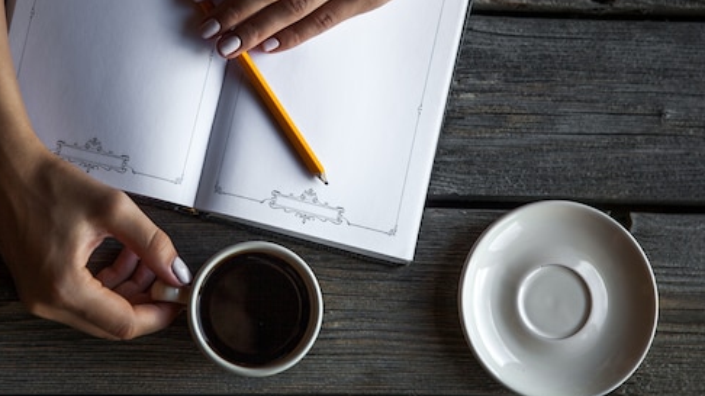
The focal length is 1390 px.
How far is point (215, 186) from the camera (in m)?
0.854
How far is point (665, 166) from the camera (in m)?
0.899
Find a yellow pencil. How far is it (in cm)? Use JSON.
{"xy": [250, 71], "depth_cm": 85.3}
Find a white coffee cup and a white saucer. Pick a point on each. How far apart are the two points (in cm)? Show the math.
White coffee cup: at (251, 308), depth ≈ 83.9 cm
White saucer: at (559, 302), depth ≈ 86.6 cm
Difference in the image plane ≈ 19.1 cm
Depth difference = 86.6 - 83.9 = 2.7 cm
Distance = √(difference in the image plane² + depth difference²) = √(19.1² + 2.7²) = 19.3 cm
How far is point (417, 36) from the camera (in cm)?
87.3
